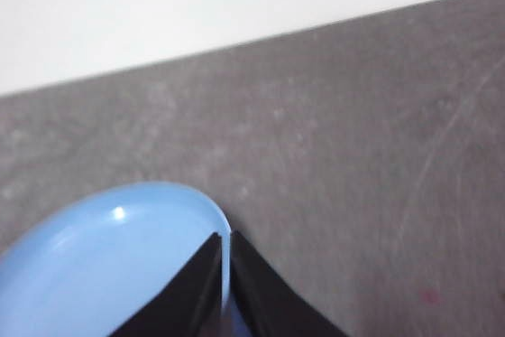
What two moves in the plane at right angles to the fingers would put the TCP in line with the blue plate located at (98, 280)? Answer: Left by 0.096 meters, down by 0.135 meters
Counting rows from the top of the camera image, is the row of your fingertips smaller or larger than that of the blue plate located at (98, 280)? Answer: Smaller
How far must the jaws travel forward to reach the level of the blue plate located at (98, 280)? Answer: 0.150 meters
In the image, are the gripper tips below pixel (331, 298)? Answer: No
